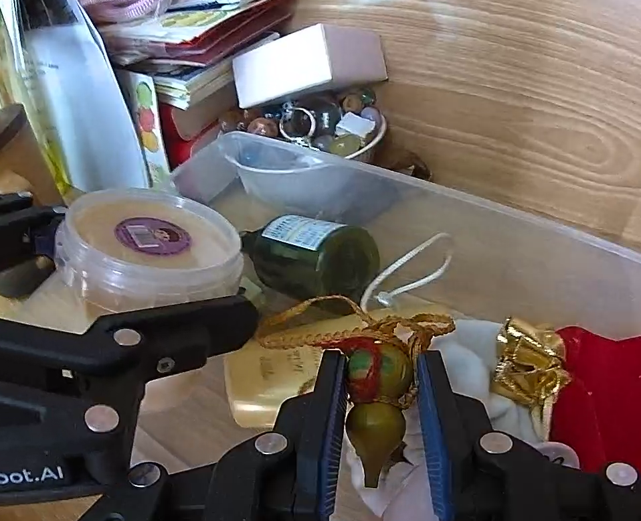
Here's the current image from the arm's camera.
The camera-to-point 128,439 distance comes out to seven centimetres.
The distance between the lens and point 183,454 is seventeen centimetres.
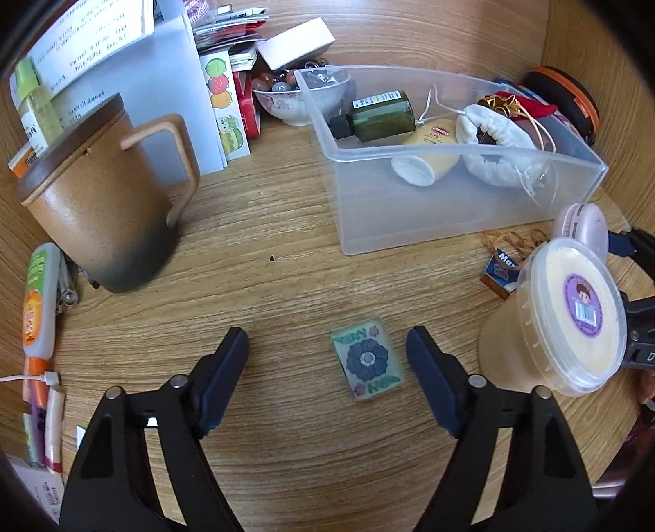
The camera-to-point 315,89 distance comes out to nineteen centimetres.
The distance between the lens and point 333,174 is ten centimetres.
